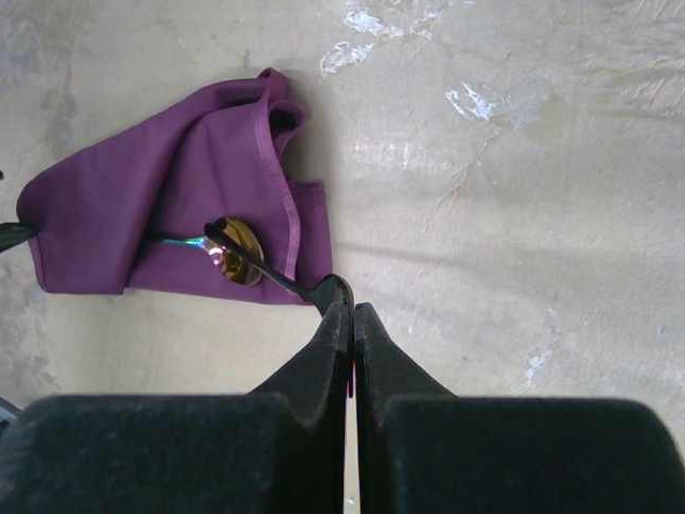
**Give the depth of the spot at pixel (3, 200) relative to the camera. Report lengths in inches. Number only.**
17

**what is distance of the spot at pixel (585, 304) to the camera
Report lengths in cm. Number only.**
21

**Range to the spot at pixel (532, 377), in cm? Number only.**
23

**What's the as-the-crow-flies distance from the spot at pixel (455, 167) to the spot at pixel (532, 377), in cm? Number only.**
11

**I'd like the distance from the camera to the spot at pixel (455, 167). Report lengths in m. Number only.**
0.23

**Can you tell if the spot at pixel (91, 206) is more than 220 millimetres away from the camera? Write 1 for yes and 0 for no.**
1

